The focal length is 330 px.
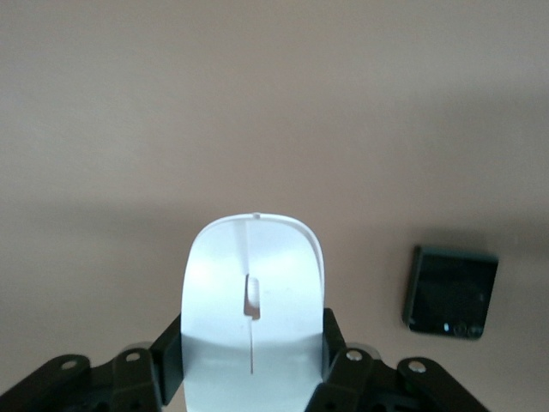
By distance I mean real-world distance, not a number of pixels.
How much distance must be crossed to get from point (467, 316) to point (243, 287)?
0.887ft

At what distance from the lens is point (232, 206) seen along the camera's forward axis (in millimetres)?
318

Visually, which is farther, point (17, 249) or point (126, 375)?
point (17, 249)

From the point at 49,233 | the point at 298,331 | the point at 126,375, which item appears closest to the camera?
the point at 126,375

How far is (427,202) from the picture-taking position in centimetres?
31.1

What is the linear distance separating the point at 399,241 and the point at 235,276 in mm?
231

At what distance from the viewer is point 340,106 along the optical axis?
0.304 metres

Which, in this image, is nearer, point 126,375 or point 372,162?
point 126,375

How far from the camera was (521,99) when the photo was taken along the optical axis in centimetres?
29.7

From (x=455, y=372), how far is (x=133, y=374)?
33.6cm

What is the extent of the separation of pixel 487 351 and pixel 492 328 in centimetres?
2.4

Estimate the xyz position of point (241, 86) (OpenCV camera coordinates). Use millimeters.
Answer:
(-33, -113, 305)

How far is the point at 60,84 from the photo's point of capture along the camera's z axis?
0.311 m

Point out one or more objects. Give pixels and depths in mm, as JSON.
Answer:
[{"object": "white mouse", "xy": [215, 284], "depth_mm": 127}]

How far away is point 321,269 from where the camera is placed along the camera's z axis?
0.432 ft

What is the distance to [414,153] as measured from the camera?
1.005 feet

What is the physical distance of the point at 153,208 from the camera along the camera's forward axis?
1.053ft

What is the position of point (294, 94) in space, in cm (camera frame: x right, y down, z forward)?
(1.6, -10.5, 30.4)
